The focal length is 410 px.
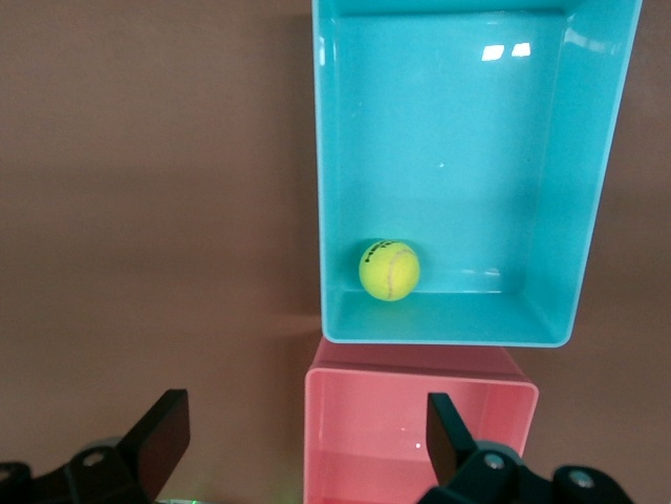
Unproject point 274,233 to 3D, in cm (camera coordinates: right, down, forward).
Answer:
(-7.5, -2.4, 47.9)

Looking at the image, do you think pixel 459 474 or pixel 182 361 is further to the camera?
pixel 182 361

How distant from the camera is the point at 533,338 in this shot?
40.0cm

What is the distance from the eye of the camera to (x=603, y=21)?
332 mm

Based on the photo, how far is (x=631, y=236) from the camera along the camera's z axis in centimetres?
45.0

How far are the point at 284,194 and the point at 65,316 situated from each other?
0.346m

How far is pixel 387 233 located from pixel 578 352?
28.6 cm

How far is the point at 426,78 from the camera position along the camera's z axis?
414mm

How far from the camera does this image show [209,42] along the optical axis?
41.3 centimetres

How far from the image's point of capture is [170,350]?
543 millimetres

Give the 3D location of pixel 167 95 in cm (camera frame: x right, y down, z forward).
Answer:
(-18.3, -17.0, 43.2)

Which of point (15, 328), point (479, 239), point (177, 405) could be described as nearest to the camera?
point (177, 405)

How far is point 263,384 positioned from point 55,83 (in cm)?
43.3

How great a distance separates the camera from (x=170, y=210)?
0.476 metres

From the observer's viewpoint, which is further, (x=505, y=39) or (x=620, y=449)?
(x=620, y=449)

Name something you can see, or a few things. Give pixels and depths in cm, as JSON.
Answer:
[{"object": "bin", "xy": [593, 200], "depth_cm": 34.9}, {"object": "ball", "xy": [390, 270], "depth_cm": 42.1}]

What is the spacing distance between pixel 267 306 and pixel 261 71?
271 mm

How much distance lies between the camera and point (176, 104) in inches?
17.13
